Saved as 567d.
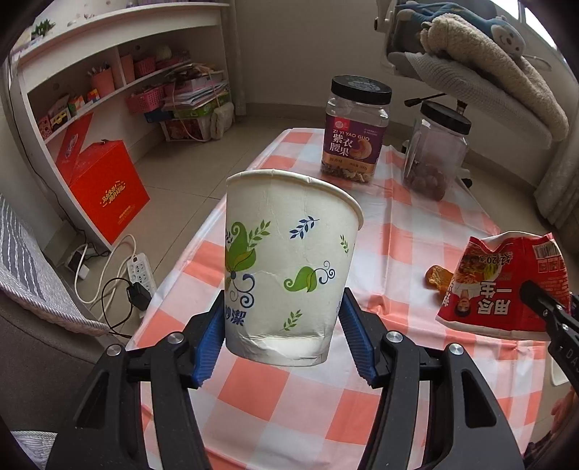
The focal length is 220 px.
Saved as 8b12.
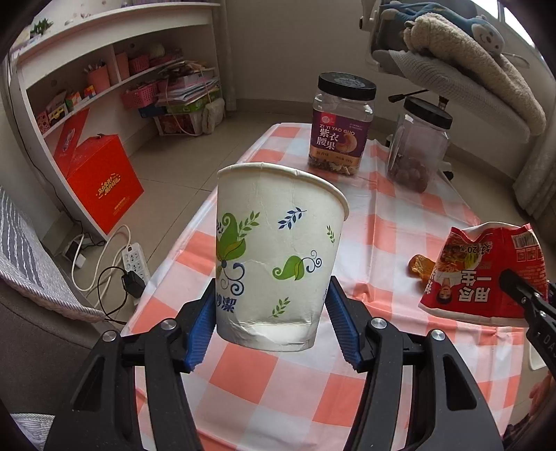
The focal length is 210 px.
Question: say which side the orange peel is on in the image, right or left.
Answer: right

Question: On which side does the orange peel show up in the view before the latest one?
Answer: right

